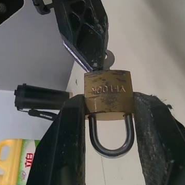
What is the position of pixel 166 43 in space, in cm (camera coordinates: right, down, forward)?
(7.9, -5.2, 21.6)

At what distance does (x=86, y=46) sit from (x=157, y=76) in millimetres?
134

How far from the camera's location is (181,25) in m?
0.194

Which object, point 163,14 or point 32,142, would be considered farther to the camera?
point 32,142

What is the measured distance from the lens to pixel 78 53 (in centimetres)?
11.7

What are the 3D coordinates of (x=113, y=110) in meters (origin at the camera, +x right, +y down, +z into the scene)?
(0.010, 0.008, 0.094)

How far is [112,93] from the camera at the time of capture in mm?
96

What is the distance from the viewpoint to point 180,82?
0.189 metres

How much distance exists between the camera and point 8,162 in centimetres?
63.3

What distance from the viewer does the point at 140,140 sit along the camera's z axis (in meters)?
0.088

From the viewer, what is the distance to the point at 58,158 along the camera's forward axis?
0.062 metres

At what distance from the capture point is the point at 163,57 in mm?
219

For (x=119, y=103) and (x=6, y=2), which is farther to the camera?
(x=6, y=2)

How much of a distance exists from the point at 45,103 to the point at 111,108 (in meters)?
0.605

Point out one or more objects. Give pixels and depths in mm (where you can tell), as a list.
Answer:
- brass padlock (108,92): 96 mm
- silvery shackle (110,138)

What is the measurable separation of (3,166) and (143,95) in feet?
2.147

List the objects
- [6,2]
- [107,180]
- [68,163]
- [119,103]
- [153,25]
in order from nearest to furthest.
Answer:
[68,163] < [119,103] < [6,2] < [153,25] < [107,180]

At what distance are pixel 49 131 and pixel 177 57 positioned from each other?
0.540 ft
